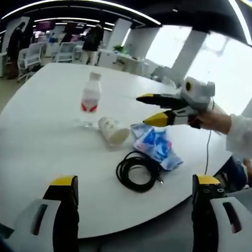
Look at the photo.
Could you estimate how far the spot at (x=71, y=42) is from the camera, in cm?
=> It's 182.5cm away.
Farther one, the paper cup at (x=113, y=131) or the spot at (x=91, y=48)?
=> The spot at (x=91, y=48) is the farther one.
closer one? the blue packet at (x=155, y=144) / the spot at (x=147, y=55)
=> Looks like the blue packet at (x=155, y=144).
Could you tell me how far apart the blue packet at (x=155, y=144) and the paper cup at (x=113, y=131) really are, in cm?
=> Straight line: 12.7cm.
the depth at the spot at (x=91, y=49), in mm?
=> About 2041mm.
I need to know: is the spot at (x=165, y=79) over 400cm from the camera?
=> No.
